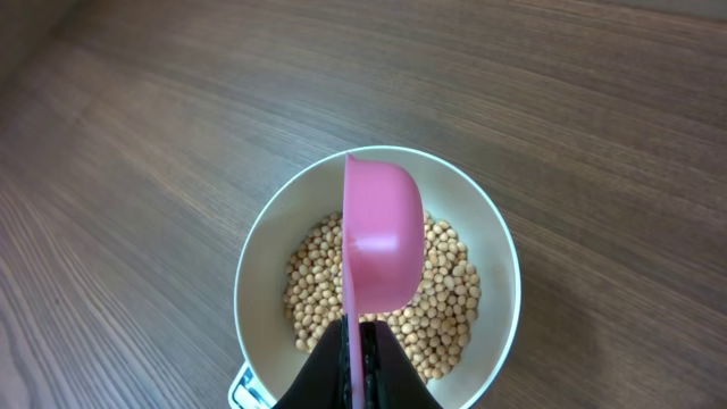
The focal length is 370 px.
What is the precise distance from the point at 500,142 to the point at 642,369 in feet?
0.636

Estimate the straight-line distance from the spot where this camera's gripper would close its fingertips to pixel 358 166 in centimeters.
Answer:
7.6

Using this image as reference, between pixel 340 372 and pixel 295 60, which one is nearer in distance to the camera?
pixel 340 372

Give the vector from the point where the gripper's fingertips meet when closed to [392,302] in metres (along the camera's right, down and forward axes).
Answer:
(0.014, 0.006, 0.059)

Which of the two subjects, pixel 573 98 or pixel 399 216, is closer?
pixel 399 216

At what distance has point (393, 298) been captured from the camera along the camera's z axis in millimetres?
151

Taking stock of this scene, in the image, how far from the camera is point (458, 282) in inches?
9.62

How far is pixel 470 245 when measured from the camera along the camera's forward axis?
24.9 centimetres

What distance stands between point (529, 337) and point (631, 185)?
0.463 ft

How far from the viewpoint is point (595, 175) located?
0.953 feet

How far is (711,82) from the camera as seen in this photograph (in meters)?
0.290

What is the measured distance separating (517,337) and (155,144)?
0.456 metres

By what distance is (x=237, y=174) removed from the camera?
40.2 centimetres

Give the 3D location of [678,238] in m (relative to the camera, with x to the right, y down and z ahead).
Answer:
(0.226, 0.024, 0.258)

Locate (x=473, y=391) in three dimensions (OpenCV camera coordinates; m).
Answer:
(0.054, 0.090, 0.175)

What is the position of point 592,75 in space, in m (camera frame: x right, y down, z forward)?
(0.206, -0.114, 0.323)

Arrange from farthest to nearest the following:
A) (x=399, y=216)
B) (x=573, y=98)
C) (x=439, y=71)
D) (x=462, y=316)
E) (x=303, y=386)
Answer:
1. (x=439, y=71)
2. (x=573, y=98)
3. (x=462, y=316)
4. (x=399, y=216)
5. (x=303, y=386)

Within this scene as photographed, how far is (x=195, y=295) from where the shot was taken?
1.179 feet

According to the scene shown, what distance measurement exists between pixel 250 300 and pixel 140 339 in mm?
208

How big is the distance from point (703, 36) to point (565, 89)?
11.3cm

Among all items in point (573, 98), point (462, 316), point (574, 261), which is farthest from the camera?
point (573, 98)

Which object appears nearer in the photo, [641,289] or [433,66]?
[641,289]

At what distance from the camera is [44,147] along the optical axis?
21.02 inches

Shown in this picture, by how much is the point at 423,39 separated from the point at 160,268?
37.1 centimetres

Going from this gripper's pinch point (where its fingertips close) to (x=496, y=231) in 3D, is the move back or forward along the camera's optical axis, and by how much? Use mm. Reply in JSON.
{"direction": "forward", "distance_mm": 109}

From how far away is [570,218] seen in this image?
0.932 ft

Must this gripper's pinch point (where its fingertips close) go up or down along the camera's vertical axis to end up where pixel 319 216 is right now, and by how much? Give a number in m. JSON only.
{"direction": "up", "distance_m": 0.026}
